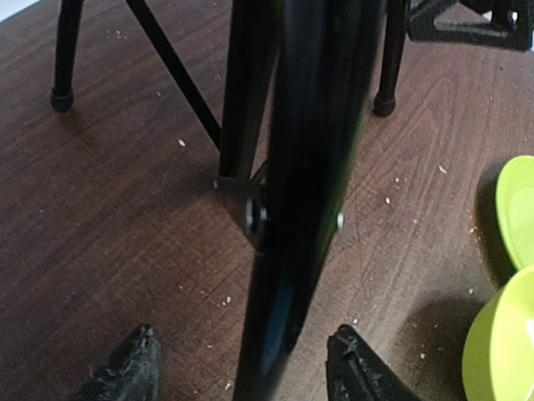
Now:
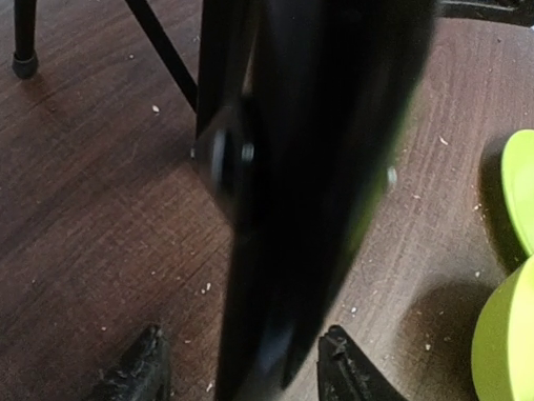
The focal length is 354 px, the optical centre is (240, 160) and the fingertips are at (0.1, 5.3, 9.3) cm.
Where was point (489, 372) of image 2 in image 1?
[475, 377]
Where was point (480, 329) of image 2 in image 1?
[469, 341]
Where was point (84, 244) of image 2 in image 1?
[120, 262]
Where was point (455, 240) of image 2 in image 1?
[450, 260]
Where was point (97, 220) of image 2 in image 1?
[131, 241]
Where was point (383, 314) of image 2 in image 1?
[381, 325]
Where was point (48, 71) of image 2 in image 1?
[82, 105]
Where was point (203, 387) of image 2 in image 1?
[222, 386]
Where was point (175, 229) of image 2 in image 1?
[200, 250]
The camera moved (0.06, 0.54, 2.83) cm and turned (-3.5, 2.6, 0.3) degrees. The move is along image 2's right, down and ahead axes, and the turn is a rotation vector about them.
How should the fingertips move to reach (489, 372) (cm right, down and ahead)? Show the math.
In image 1: (475, 377)
Lens distortion: too large to triangulate
Depth ≈ 12.0 cm
Right of the camera ≈ 12.0 cm
Down from the camera ≈ 10.2 cm
Offset = (right, down, depth) − fingertips = (12.0, 10.2, 12.0) − (0.1, 5.3, 9.3) = (11.9, 4.9, 2.7) cm
Between the fingers? no
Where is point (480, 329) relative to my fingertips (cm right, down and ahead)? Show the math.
In image 1: (469, 341)
Lens distortion: large, but it mostly cancels out here
Corrected for the turn = (469, 341) rotated by (3.5, -2.6, -0.3) degrees = (442, 309)
Parallax in x = 442 − 480 = -38 px
Pixels from centre = 442 − 240 = 202 px
Depth = (focal length × move right − pixels from centre × move ahead) / parallax = (354 × 0.06 − 202 × 2.83) / (-38) = (21.24 − 571.66) / (-38) = -550.42 / (-38) = 14.5 cm
Right of the camera ≈ 12.9 cm
Down from the camera ≈ 9.1 cm
Offset = (right, down, depth) − fingertips = (12.9, 9.1, 14.5) − (0.1, 5.3, 9.3) = (12.8, 3.8, 5.2) cm
Between the fingers? no
